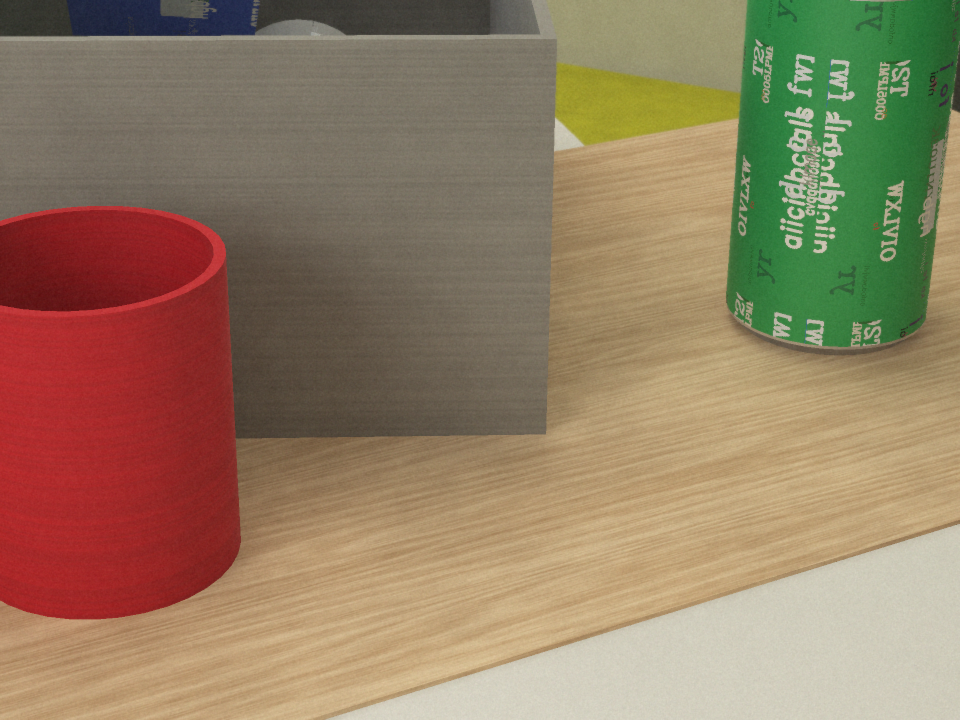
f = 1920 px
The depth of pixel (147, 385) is forty-five centimetres.
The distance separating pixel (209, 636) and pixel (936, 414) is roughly twenty-four centimetres.
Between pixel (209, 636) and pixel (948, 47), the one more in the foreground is pixel (209, 636).
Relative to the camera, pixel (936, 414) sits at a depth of fifty-eight centimetres.
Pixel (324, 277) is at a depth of fifty-four centimetres.
